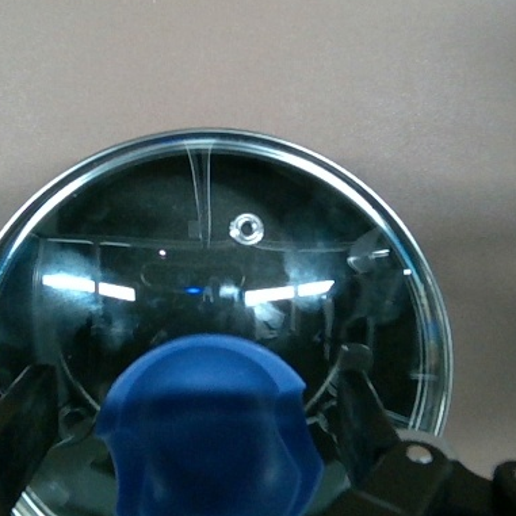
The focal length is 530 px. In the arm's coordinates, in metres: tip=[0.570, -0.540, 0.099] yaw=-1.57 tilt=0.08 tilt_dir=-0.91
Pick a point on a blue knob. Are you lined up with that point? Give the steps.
Blue knob: at (201, 423)
Where the gripper would land: (197, 403)
Offset right in the picture ≈ 0.001 m
Offset up in the picture ≈ 0.008 m (as if seen from straight overhead; perspective puts the point's pixel below the landing spot)
Picture right, in the arm's axes = (cos(yaw), sin(yaw)) = (cos(-1.57), sin(-1.57)) = (0.001, -1.000)
Picture up, in the arm's axes = (-sin(yaw), cos(yaw)) = (1.000, 0.001)
Move = offset right · picture right + offset up · picture up = 0.001 · (0.001, -1.000) + 0.008 · (1.000, 0.001) = (0.008, -0.001) m
Goal = tip + move = (0.570, -0.540) + (0.008, -0.001) = (0.578, -0.541) m
Distance to move = √(0.008² + (-0.001)²) = 0.008 m
Lined up (within 0.02 m)? 0.008 < 0.02, so yes
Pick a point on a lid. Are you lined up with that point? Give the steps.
Lid: at (182, 233)
Where the gripper would land: (197, 403)
Offset right in the picture ≈ -0.004 m
Offset up in the picture ≈ 0.051 m
Picture right, in the arm's axes = (cos(yaw), sin(yaw)) = (cos(-1.57), sin(-1.57)) = (0.001, -1.000)
Picture up, in the arm's axes = (-sin(yaw), cos(yaw)) = (1.000, 0.001)
Move = offset right · picture right + offset up · picture up = -0.004 · (0.001, -1.000) + 0.051 · (1.000, 0.001) = (0.051, 0.004) m
Goal = tip + move = (0.570, -0.540) + (0.051, 0.004) = (0.621, -0.536) m
Distance to move = √(0.051² + 0.004²) = 0.051 m
Lined up (within 0.02 m)? 0.051 ≥ 0.02, so no
